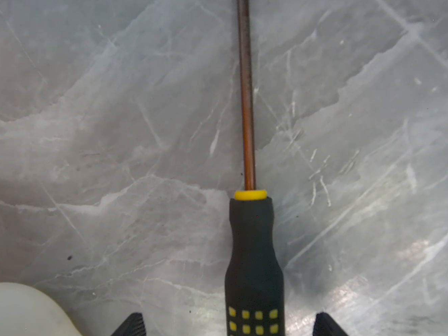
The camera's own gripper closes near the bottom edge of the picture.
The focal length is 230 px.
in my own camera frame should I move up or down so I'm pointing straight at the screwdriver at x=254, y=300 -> Up
